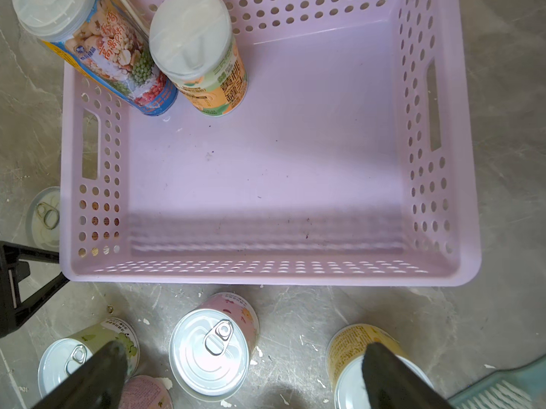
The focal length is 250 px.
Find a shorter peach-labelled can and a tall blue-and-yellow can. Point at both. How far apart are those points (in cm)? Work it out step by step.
Shorter peach-labelled can: pixel (198, 49), depth ≈ 22.0 cm
Tall blue-and-yellow can: pixel (104, 49), depth ≈ 21.5 cm
Offset across the image ≈ 8.0 cm
Depth offset = 22.0 - 21.5 = 0.5 cm
Total distance = √(offset across the image² + depth offset²) = √(8.0² + 0.5²) = 8.0 cm
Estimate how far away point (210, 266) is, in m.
0.248
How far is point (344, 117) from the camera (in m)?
0.273
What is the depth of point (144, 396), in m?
0.274
